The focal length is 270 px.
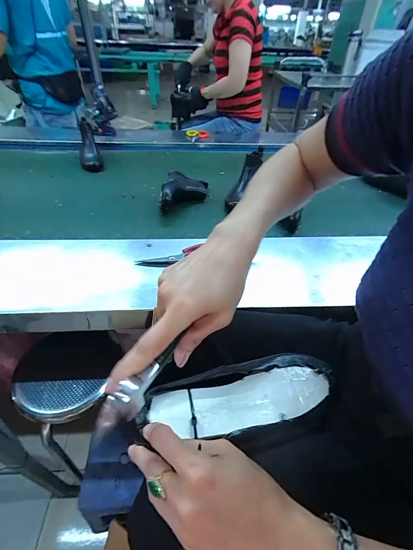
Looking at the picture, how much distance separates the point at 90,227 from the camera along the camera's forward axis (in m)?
0.764

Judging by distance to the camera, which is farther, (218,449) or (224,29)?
(224,29)

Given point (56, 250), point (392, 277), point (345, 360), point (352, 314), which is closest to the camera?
point (392, 277)

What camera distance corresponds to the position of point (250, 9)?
112.3 centimetres

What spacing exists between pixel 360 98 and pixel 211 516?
339 millimetres

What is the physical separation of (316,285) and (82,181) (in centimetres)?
84.7

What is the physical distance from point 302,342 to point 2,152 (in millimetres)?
1431

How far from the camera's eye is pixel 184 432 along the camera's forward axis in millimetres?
254

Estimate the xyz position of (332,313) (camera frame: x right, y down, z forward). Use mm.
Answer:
(237, 73, 508)

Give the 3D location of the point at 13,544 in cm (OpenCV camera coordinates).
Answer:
(-58.3, 81.4, 81.0)

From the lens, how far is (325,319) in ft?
1.625

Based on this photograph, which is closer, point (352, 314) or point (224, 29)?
point (352, 314)

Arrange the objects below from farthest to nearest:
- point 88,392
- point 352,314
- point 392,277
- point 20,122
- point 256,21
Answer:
point 20,122, point 256,21, point 88,392, point 352,314, point 392,277

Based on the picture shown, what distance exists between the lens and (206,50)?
1488 millimetres

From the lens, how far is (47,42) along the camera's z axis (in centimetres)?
133.9

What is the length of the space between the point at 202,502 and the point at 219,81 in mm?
1478

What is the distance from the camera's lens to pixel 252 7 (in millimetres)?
1119

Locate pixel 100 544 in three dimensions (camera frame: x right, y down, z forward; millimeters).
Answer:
(-339, 860, 856)

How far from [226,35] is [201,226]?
39.33 inches

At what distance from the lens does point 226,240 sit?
24.6 centimetres

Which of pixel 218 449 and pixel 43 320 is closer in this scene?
pixel 218 449

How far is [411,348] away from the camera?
0.204 m

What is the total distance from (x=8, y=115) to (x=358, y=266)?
1956 millimetres
